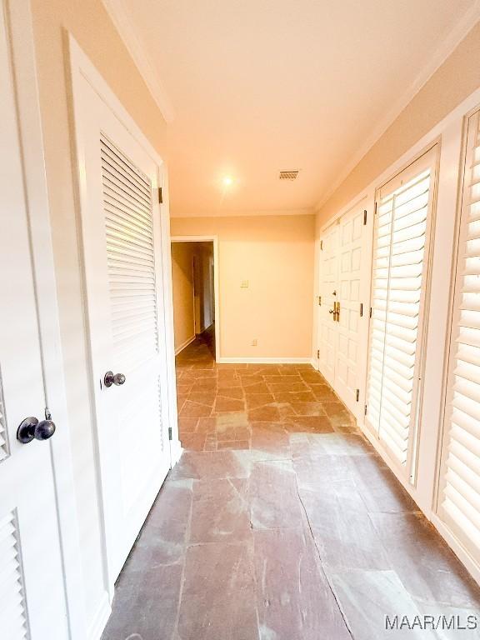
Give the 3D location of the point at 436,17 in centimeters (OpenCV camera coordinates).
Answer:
(87, -134, 112)

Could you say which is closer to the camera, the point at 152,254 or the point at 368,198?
the point at 152,254

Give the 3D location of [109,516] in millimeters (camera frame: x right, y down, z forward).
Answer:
(-521, 783, 1017)

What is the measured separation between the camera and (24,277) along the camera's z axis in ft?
2.06

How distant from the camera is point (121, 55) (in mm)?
1149

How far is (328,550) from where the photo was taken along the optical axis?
4.09ft

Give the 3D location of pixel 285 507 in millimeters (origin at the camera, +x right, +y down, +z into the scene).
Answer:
(266, 1100, 1490)

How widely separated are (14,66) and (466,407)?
1.91m

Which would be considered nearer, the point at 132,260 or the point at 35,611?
the point at 35,611

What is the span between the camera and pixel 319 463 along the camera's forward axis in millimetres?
1856

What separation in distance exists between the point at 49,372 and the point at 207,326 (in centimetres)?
721

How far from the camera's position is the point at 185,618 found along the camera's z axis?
0.99 m

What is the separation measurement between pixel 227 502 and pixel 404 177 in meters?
2.29

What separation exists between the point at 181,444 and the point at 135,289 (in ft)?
4.59

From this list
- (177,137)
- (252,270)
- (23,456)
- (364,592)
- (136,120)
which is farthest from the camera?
(252,270)

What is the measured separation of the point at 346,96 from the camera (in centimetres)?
161

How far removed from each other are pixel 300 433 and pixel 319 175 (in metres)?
2.62

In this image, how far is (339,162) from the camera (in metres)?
2.45

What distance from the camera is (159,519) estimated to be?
1421 mm

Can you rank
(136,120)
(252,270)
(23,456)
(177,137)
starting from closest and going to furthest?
(23,456) → (136,120) → (177,137) → (252,270)

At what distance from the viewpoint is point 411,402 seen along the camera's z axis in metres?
1.54

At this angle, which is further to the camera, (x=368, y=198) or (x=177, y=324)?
(x=177, y=324)

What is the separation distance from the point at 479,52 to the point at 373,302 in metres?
1.37
